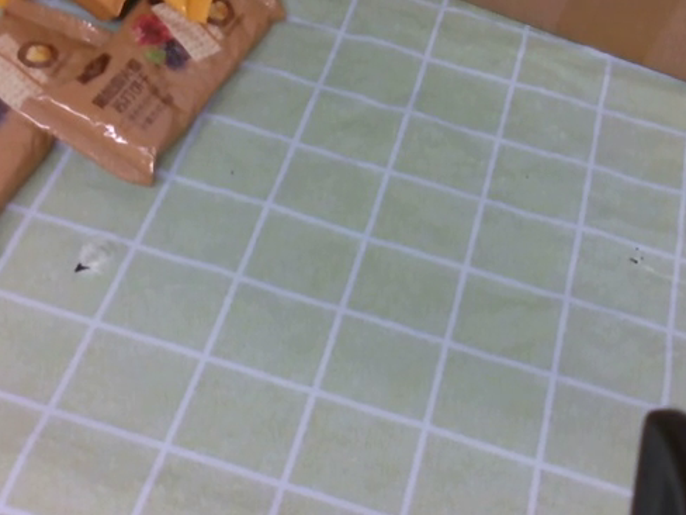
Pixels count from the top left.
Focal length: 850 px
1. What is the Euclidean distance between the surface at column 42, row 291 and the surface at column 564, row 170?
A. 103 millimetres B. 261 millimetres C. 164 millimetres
B.
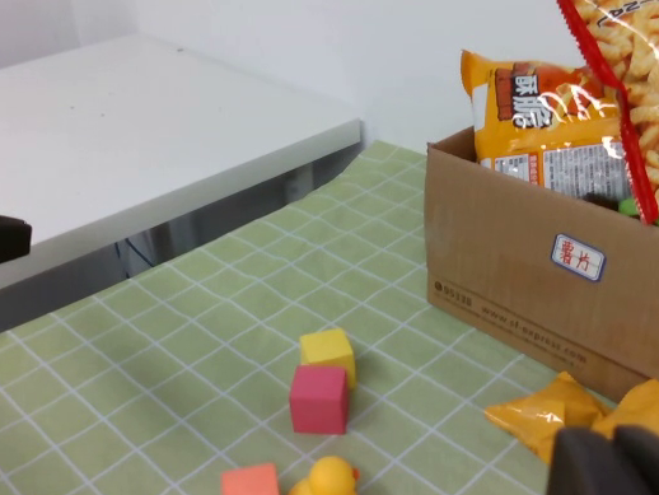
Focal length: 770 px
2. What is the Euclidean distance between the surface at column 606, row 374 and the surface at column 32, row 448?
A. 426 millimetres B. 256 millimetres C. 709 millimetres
A.
